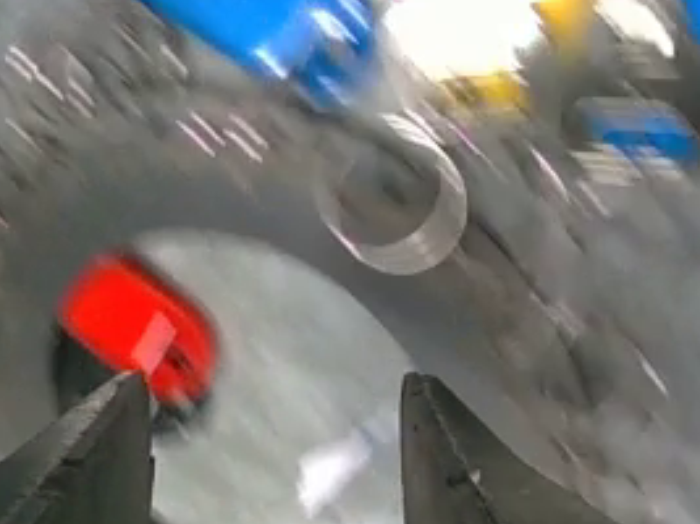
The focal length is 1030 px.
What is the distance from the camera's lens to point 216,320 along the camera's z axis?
20.2 centimetres

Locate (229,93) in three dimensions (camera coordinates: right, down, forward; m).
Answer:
(-0.021, -0.029, 0.179)

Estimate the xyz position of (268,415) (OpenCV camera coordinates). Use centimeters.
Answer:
(-1.7, 3.1, 20.8)

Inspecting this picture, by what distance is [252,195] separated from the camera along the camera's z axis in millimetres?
186

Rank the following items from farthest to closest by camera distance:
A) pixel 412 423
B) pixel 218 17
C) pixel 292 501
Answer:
pixel 292 501, pixel 218 17, pixel 412 423

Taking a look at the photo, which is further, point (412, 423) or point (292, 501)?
point (292, 501)

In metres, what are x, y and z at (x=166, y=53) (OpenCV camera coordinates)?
(-0.032, -0.037, 0.180)

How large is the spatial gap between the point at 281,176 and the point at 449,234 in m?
0.03

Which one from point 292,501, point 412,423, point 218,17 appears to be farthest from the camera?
point 292,501

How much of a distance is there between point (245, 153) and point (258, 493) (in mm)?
78

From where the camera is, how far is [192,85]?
0.18 metres

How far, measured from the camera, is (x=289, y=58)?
0.559ft

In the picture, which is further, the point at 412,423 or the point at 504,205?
the point at 504,205

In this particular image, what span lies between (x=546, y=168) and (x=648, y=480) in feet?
0.20

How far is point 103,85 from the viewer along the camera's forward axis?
7.39 inches

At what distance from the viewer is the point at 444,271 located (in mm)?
179

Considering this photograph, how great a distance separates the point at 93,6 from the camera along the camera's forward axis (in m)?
0.18

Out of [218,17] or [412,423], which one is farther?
[218,17]

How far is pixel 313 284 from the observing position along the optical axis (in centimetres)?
19.0

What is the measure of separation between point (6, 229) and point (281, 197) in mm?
66

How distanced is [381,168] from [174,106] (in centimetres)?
4.0

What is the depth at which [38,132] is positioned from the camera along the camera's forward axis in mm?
198
